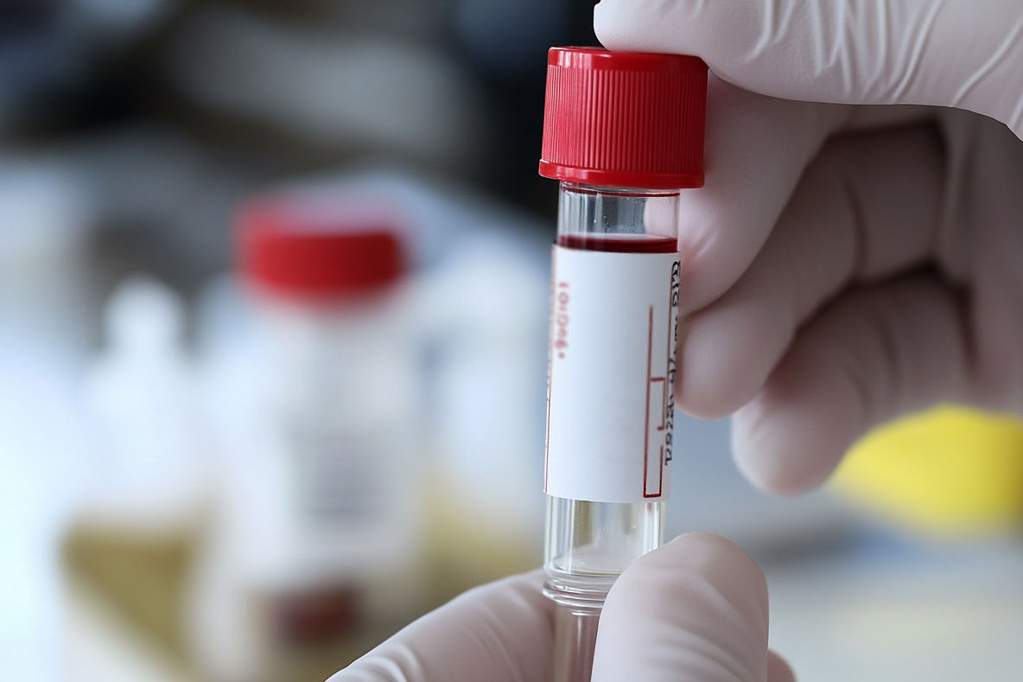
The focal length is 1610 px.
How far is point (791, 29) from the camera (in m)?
0.21
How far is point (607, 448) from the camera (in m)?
0.21
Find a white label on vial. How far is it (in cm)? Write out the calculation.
Location: (612, 375)
Opposite edges: (606, 501), (617, 252)
Size in the image = sqrt((617 - 606)^2 + (501 - 252)^2) = 249 px
Actual size ≈ 3.2 cm
Distance from the camera = focal length * actual size / size in the image = 1610 * 3.2 / 249 = 20.7 cm
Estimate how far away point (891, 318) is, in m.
0.27
